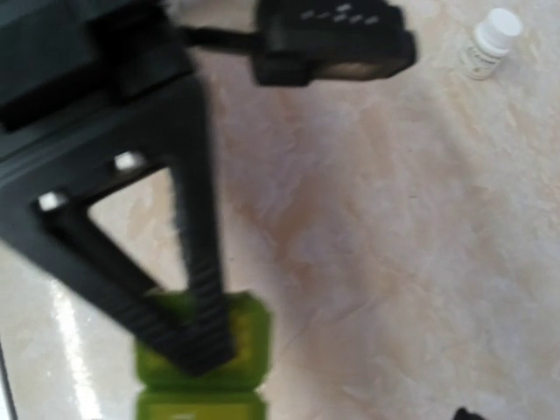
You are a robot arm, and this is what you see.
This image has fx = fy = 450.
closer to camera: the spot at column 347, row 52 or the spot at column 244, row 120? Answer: Going with the spot at column 347, row 52.
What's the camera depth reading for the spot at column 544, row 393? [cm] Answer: 27.7 cm from the camera.
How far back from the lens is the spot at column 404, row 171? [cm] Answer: The depth is 32.0 cm.
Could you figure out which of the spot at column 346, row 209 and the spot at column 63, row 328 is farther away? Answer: That would be the spot at column 346, row 209.
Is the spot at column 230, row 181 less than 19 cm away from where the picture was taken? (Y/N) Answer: N.
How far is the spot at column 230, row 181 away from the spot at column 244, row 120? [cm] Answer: Approximately 4.9 cm.
